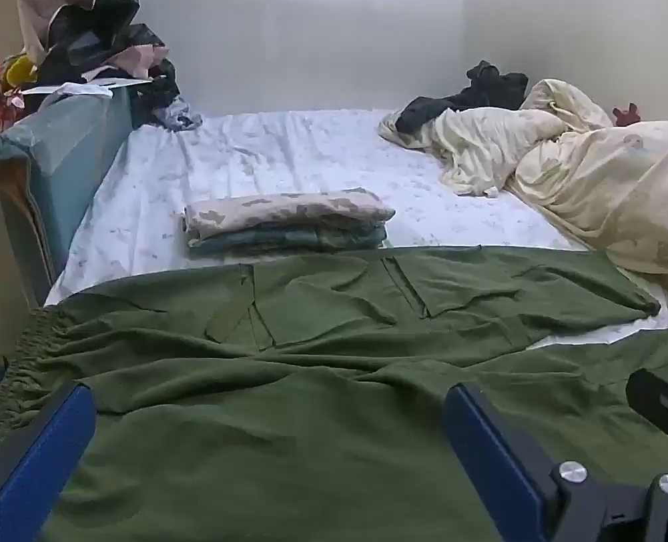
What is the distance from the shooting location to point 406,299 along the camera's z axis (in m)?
0.547

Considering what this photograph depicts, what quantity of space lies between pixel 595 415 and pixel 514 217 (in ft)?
1.727

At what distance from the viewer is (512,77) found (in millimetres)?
1240

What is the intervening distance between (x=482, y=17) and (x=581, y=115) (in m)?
0.850

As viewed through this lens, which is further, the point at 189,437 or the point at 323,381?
the point at 323,381

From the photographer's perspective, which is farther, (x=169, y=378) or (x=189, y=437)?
(x=169, y=378)

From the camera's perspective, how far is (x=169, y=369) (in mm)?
346

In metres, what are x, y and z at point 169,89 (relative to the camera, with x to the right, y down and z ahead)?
(-0.539, -0.623, 1.215)

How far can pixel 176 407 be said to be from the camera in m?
0.313

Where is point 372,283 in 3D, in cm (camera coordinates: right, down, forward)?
(5.4, 1.7, 57.0)

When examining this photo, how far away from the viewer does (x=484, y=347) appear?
1.515ft

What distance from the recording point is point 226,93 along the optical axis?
1508 millimetres

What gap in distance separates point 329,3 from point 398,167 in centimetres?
91.9

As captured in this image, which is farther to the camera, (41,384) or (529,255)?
(529,255)

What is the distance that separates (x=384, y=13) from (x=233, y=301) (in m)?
1.595

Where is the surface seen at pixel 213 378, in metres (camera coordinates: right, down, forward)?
(-0.104, 0.096, 0.345)

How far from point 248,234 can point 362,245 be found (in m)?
0.176

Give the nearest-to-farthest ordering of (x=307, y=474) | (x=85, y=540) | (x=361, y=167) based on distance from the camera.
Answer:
(x=85, y=540) → (x=307, y=474) → (x=361, y=167)

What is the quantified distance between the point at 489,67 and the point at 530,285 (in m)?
1.050

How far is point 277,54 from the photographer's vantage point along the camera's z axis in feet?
4.898

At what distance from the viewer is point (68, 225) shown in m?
0.499

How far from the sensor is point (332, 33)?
1.517 metres

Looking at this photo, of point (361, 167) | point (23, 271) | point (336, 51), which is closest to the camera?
point (23, 271)
